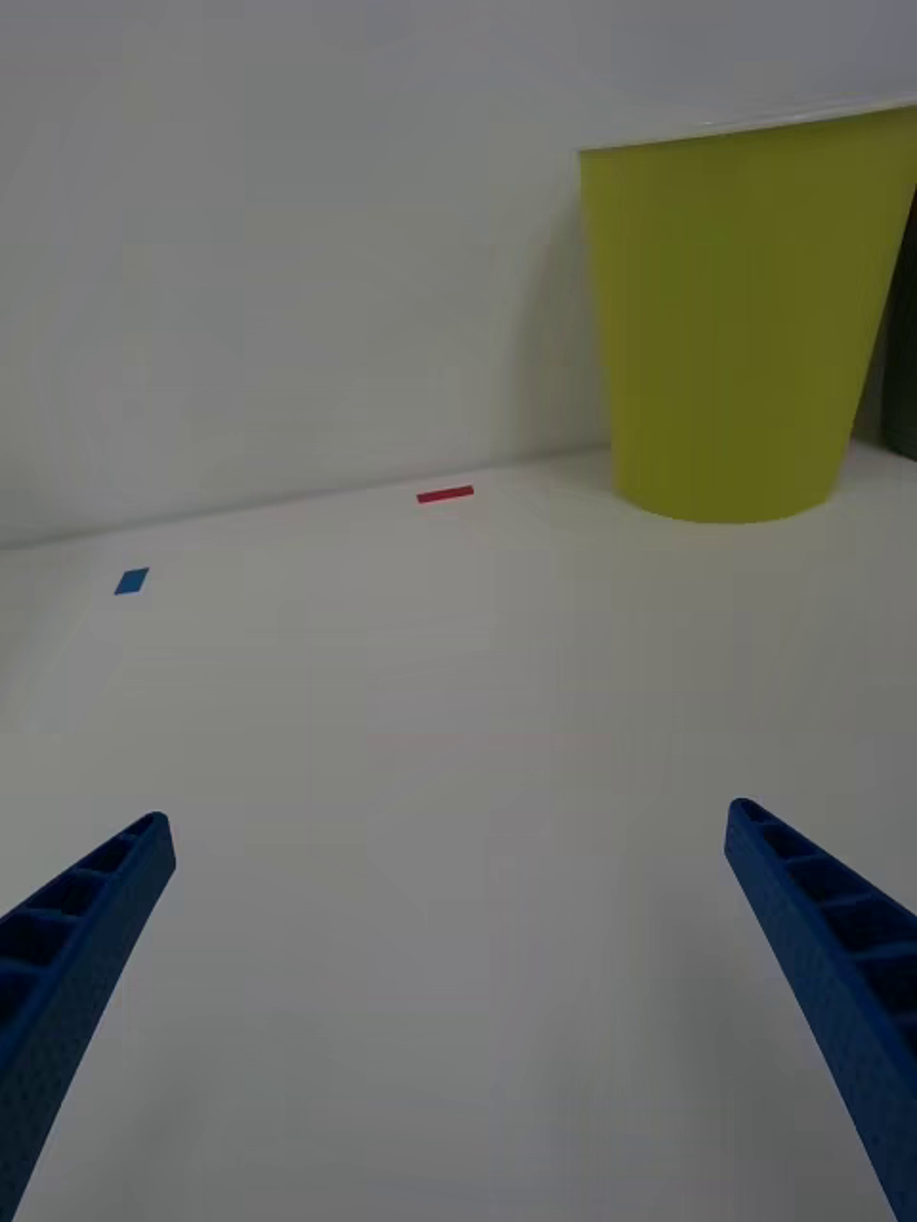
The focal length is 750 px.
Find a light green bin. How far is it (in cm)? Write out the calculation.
Pixel: (736, 323)
Edge pixels: (746, 132), (791, 515)
Apparent size = √((791 - 746)² + (515 - 132)²) = 386 px
Actual size ≈ 23.0 cm
Depth = focal length × actual size / apparent size = 750 × 23.0 / 386 = 44.7 cm
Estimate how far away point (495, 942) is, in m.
0.244
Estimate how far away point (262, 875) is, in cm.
28.6
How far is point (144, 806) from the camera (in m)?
0.332
